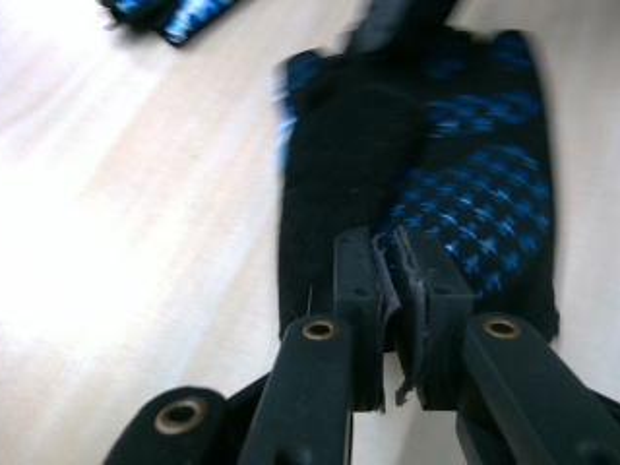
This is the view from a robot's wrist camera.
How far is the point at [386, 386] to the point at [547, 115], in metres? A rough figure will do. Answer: Approximately 0.09 m.
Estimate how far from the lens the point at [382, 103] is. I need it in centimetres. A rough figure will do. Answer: I'd estimate 12 cm.
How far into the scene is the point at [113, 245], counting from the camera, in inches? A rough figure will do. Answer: 6 in, roughly.
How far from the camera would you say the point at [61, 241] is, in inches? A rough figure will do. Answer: Depth: 6 in.
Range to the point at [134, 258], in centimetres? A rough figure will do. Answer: It's roughly 15 cm from the lens.
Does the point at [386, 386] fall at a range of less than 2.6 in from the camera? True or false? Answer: False
